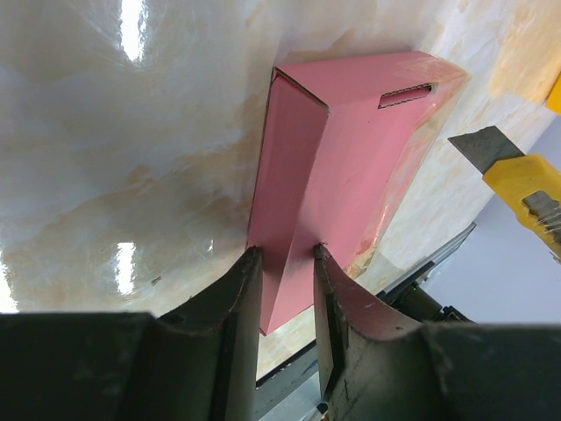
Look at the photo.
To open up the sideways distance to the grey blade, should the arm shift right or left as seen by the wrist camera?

left

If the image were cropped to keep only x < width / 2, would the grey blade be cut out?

yes

